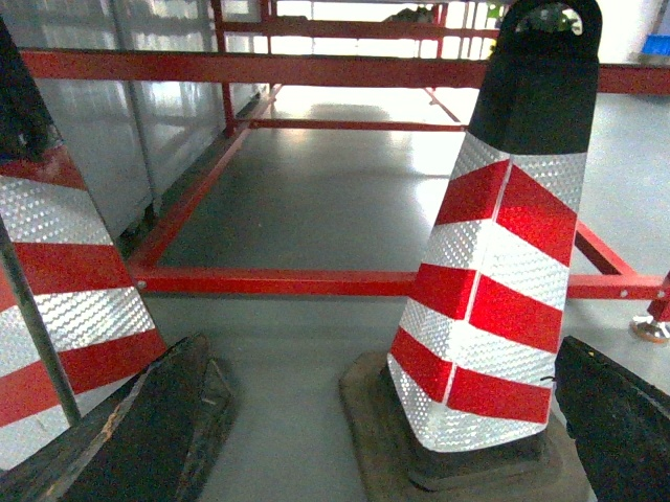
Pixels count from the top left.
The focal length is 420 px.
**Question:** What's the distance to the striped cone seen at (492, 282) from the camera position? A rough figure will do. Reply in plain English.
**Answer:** The striped cone seen at (492, 282) has a depth from the camera of 50 cm.

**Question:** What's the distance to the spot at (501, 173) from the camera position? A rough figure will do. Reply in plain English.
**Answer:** The spot at (501, 173) has a depth from the camera of 46 cm.

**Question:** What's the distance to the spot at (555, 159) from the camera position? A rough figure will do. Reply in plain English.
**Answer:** The spot at (555, 159) has a depth from the camera of 45 cm.

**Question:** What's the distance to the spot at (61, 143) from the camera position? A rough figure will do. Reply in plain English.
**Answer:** The spot at (61, 143) has a depth from the camera of 45 cm.

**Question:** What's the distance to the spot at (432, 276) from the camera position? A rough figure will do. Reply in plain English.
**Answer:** The spot at (432, 276) has a depth from the camera of 57 cm.

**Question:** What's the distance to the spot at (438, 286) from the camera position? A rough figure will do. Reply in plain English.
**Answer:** The spot at (438, 286) has a depth from the camera of 56 cm.

